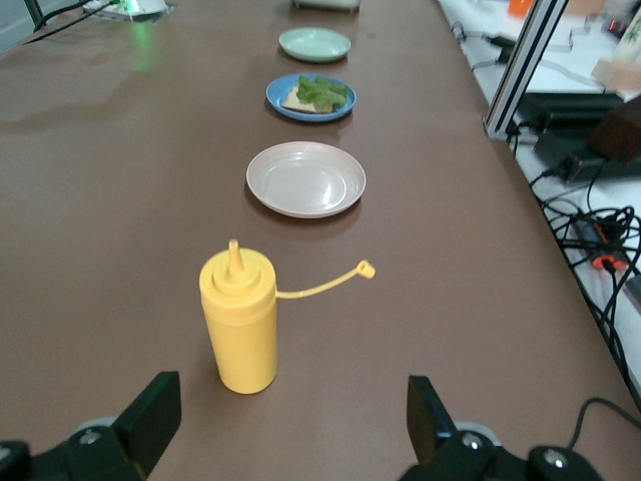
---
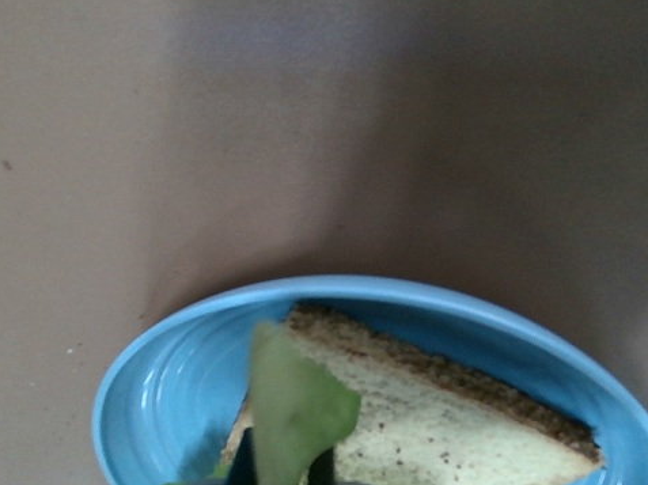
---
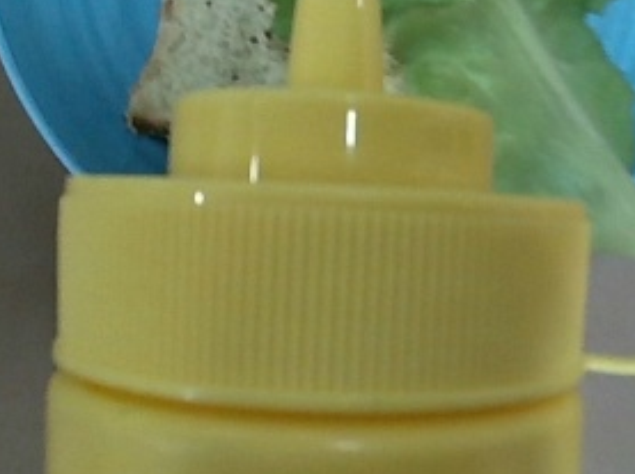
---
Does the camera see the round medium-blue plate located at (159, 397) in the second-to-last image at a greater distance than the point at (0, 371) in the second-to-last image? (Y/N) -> N
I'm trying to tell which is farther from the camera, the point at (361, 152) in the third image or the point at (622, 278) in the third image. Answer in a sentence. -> Of the point at (361, 152) in the third image and the point at (622, 278) in the third image, the one sitting further away is the point at (622, 278) in the third image.
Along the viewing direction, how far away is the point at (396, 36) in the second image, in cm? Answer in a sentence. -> The range from the camera to the point at (396, 36) in the second image is 12.2 cm.
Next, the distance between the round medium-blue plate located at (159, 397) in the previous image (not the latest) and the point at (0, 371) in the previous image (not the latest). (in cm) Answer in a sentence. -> Going straight from the round medium-blue plate located at (159, 397) in the previous image (not the latest) to the point at (0, 371) in the previous image (not the latest) covers 8.5 cm.
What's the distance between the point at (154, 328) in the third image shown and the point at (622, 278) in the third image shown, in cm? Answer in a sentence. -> Between the point at (154, 328) in the third image shown and the point at (622, 278) in the third image shown, the distance is 21.2 cm.
